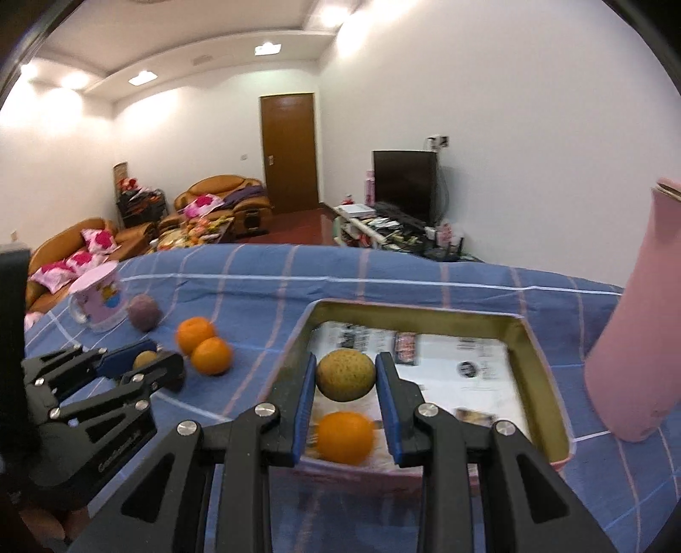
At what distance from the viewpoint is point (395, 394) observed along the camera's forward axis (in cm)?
8.8

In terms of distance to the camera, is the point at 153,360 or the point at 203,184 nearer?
the point at 153,360

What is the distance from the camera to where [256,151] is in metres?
3.638

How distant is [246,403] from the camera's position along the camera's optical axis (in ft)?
0.641

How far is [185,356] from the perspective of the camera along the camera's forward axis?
0.792ft

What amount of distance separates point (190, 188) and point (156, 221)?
28.27 inches

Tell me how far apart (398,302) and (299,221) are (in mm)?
3740

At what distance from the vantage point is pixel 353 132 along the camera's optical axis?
101.63 inches

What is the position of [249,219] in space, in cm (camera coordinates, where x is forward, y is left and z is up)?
(306.4, 119.1, 93.3)

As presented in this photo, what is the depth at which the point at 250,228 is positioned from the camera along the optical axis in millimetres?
3119

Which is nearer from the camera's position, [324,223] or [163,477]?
[163,477]

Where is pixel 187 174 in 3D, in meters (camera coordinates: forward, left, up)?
(3.356, 2.521, 1.923)

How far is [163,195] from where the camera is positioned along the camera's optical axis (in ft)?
10.547

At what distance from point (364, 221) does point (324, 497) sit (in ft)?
6.269

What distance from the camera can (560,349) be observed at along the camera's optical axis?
21.2 centimetres

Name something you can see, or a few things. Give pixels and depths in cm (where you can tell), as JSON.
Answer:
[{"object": "tin", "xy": [541, 361], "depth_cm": 15.6}, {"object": "orange", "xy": [345, 437], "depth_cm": 14.1}, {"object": "yellow-green speckled fruit", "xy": [346, 376], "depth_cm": 10.9}, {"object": "tall pink lid", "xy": [629, 340]}]

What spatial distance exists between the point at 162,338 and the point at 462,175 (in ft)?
5.044

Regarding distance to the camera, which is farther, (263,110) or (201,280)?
(263,110)
